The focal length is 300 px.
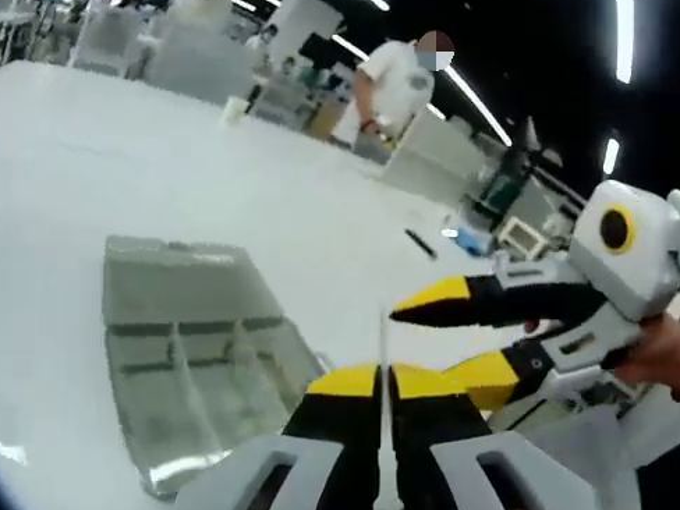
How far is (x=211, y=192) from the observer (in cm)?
45.3

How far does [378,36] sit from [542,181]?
4143 mm

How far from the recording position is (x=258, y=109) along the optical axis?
8.539 feet

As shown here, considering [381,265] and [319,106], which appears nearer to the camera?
[381,265]

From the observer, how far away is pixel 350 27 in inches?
170.92

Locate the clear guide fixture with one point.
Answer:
(188, 358)

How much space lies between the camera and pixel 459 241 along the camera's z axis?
3.208ft

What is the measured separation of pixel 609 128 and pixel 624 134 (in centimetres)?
26.0

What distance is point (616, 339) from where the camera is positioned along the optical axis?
10.2 cm

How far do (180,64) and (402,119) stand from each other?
118.3 centimetres

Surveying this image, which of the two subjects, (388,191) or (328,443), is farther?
(388,191)

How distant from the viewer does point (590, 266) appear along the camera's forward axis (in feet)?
0.439

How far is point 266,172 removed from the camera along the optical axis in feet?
2.141

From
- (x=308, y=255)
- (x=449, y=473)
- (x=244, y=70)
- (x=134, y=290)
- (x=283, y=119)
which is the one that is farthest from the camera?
(x=283, y=119)

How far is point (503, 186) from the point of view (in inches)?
69.93

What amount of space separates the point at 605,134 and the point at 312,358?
472.8 centimetres

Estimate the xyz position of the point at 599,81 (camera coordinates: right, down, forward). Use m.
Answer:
(2.810, -1.919, 1.879)

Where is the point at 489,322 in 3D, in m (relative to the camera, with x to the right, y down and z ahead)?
(0.091, 0.043, 0.163)
